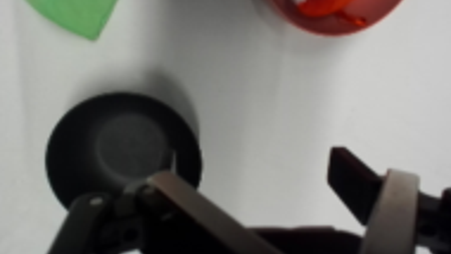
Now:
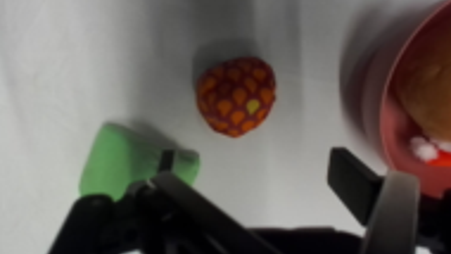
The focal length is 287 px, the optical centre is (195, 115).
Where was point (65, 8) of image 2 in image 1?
out of view
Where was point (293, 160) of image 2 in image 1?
[202, 0]
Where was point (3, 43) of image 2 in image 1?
out of view
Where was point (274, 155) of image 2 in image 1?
out of view
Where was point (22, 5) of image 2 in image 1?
out of view
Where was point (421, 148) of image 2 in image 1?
out of view
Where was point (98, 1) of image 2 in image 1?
out of view
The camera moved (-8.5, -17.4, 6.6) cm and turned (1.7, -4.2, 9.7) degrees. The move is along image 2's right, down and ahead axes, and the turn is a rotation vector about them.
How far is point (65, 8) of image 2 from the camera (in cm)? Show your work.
Same point in image 1: out of view, so can't triangulate
Estimated depth ≈ 24.4 cm
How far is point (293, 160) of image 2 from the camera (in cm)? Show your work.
Same point in image 1: (202, 0)
Lens distortion: small
With the camera's turn undone = (202, 0) rotated by (-1.7, 4.2, -9.7) degrees = (204, 8)
Disparity in y = 8 - 160 = -152 px
Pixels from centre = 8 - 115 = -107 px
Depth = (focal length · move down - pixels from centre · move ahead) / disparity = (287 · (-17.4) - (-107) · 6.6) / (-152) = (-4993.8 - (-706.2)) / (-152) = -4287.6 / (-152) = 28.2 cm
